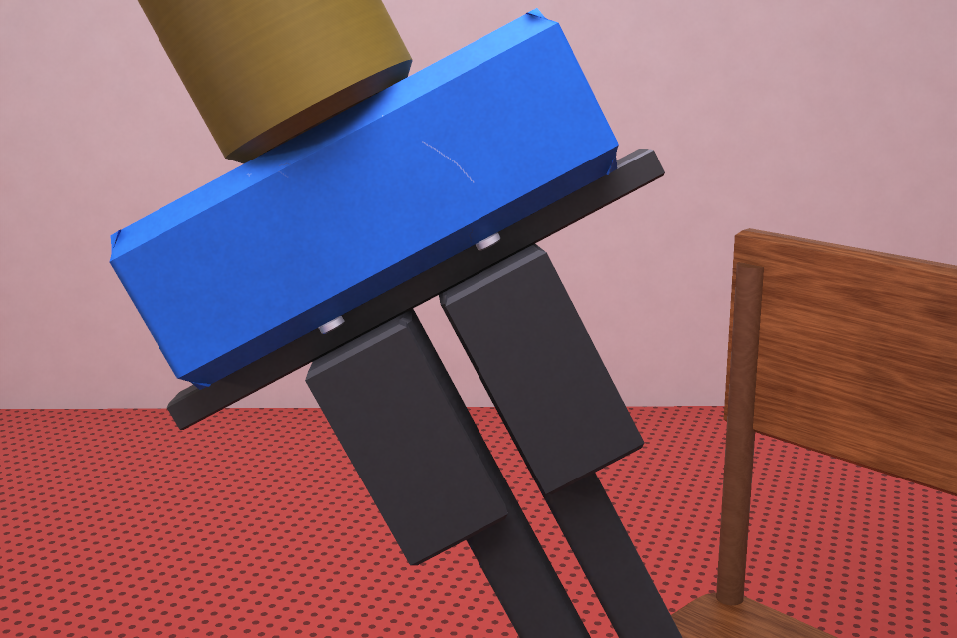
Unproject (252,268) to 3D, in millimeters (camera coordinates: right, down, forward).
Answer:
(-42, -9, 211)

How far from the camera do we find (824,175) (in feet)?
8.932

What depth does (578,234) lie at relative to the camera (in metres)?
2.773

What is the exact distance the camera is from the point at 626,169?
0.221m

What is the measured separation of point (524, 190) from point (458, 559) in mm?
2020

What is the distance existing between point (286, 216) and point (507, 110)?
46mm

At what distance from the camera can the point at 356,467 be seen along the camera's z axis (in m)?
0.215

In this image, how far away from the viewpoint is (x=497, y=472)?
0.235 meters

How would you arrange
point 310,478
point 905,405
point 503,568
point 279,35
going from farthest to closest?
point 310,478
point 905,405
point 503,568
point 279,35

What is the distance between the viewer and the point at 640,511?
2352mm

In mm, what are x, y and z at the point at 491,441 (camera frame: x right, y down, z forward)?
(32, 292, 2705)

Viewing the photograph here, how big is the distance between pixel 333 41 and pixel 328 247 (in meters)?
0.037

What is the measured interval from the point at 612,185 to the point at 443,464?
63mm

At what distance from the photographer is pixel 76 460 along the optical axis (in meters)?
2.624

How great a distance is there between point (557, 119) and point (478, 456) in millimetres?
66

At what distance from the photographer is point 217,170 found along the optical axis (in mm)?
2735

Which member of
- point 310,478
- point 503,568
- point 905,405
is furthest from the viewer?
point 310,478

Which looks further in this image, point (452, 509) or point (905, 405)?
point (905, 405)

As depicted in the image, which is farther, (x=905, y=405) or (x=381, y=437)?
(x=905, y=405)

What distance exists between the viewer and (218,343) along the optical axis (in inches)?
8.37

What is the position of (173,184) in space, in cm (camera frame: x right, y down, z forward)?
(-74.0, -32.6, 274.7)

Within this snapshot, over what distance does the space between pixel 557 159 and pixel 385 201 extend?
0.033 m

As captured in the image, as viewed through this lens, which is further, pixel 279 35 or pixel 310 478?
pixel 310 478
